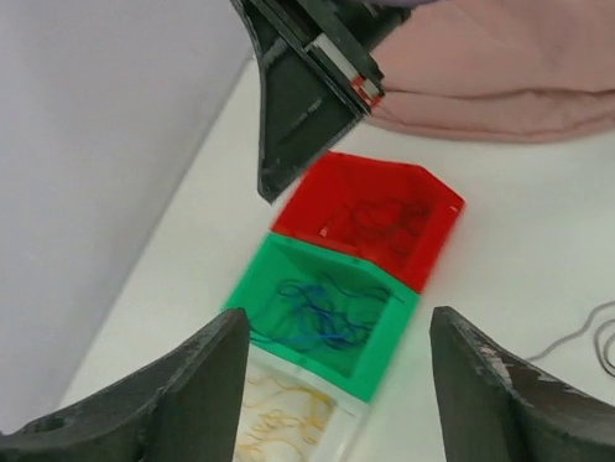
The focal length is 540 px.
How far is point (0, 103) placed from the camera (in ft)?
2.173

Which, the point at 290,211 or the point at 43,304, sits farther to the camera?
the point at 43,304

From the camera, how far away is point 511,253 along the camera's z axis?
1.802 feet

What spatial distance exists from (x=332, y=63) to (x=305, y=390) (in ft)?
1.208

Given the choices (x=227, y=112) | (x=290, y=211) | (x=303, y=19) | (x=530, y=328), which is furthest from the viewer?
(x=227, y=112)

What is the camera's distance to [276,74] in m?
0.314

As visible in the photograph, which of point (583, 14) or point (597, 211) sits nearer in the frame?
point (597, 211)

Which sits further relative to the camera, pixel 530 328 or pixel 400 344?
pixel 400 344

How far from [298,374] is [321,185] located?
244 mm

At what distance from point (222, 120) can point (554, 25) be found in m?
0.520

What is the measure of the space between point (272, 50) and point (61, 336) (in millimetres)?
597

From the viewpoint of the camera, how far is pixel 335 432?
0.492 m

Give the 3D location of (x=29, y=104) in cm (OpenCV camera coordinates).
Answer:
(-34.3, -15.5, 68.9)

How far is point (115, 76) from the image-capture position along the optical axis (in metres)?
0.785

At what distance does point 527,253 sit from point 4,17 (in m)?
0.655

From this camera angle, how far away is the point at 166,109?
2.835 feet

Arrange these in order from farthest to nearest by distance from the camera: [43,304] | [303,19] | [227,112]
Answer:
1. [227,112]
2. [43,304]
3. [303,19]

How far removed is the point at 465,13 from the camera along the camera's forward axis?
2.455 feet

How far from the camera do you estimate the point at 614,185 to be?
537 millimetres

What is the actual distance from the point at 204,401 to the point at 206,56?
89.7 centimetres

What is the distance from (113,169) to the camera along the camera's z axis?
79.4cm

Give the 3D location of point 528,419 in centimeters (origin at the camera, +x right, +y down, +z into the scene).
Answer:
(3.0, 2.6, 7.1)

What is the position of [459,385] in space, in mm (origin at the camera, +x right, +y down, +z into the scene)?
(31, 32, 107)
